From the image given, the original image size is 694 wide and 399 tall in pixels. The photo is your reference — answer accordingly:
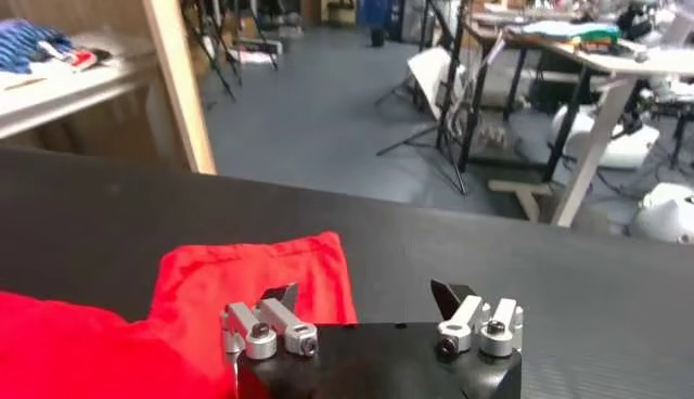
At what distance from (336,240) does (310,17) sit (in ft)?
23.458

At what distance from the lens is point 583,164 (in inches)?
50.70

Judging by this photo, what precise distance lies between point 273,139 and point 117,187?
2.125 meters

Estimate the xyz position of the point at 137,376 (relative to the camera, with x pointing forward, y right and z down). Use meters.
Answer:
(0.206, -0.124, 0.100)

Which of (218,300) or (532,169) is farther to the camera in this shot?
(532,169)

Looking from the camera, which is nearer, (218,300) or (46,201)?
(218,300)

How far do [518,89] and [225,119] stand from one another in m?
2.714

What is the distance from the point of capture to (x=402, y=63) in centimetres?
440.8

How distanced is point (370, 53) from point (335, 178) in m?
3.334

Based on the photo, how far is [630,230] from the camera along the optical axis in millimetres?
1559

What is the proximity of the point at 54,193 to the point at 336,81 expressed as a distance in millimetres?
3506

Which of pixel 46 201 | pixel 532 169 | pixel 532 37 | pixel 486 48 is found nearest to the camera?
pixel 46 201

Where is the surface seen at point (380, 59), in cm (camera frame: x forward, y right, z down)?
(453.2, 39.5, -186.1)

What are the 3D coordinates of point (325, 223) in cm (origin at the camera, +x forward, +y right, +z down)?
(34.2, -2.2, 1.8)

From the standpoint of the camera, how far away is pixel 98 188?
381 millimetres

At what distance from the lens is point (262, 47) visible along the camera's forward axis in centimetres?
442.2

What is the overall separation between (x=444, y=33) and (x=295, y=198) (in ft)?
11.364

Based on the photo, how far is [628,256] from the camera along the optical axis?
31.3 cm

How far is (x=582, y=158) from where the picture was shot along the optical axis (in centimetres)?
129.7

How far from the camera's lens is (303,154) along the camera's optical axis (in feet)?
7.427

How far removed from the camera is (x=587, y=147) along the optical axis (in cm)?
126.9

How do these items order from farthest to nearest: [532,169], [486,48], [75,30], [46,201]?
[532,169] → [486,48] → [75,30] → [46,201]
